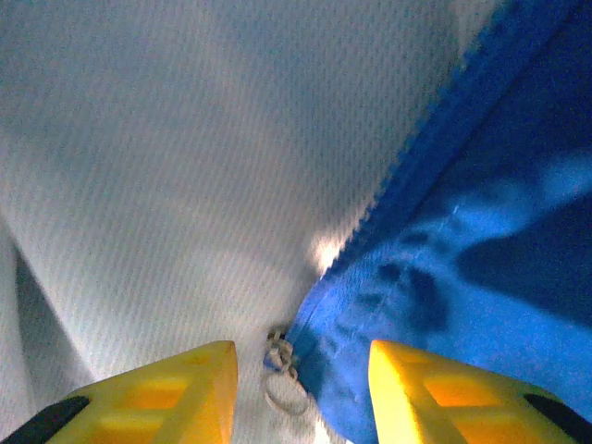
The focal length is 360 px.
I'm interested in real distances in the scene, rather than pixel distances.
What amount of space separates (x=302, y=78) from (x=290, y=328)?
79 millimetres

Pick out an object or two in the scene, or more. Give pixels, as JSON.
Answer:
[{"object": "small pull ring", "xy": [285, 394]}]

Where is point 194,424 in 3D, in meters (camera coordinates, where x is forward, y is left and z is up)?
(0.060, 0.017, -0.033)

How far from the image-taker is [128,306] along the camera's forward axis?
0.380ft

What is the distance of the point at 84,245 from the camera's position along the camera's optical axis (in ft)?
0.354

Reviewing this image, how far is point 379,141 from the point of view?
9.6cm

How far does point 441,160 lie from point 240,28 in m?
0.059

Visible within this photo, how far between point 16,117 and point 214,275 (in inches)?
2.73

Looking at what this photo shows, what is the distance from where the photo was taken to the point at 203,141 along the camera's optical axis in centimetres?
10.3

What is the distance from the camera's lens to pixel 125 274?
113mm

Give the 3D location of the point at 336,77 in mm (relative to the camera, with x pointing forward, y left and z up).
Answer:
(92, -10, 38)

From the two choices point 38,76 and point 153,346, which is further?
point 153,346

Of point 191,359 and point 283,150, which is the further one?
point 283,150

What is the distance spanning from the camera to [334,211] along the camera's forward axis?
10.5 cm

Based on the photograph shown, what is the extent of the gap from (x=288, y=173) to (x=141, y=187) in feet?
0.145

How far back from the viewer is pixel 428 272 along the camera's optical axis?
0.309 feet

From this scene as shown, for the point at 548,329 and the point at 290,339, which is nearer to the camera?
the point at 548,329

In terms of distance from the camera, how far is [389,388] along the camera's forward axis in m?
0.075
